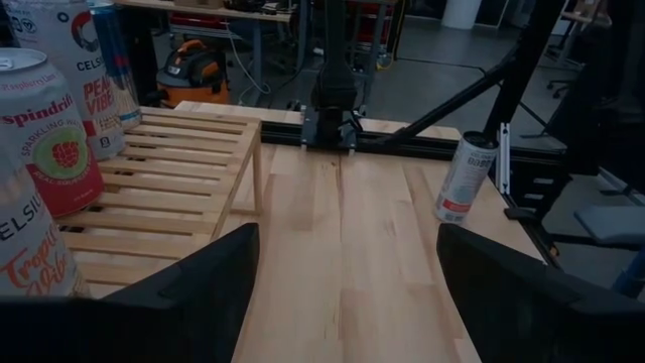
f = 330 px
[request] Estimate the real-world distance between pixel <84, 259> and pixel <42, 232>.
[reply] 10.9 centimeters.
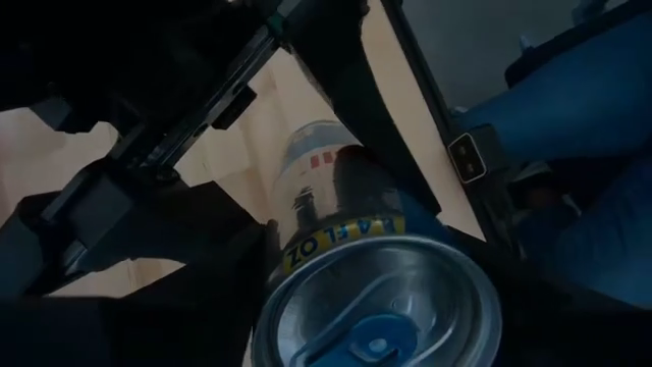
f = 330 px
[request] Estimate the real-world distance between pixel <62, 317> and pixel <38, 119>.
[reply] 43.6 centimeters.
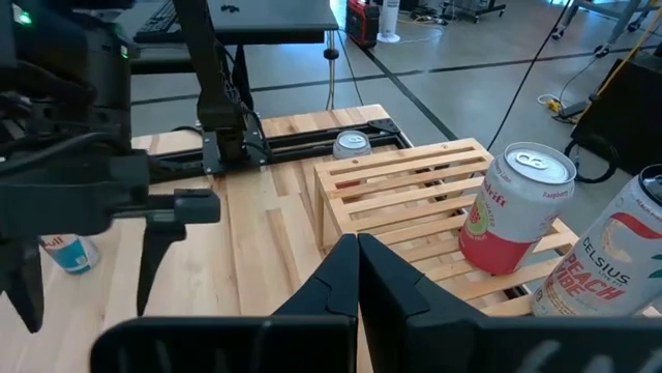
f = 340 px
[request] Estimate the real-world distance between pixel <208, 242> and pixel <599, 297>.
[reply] 51.8 centimeters.
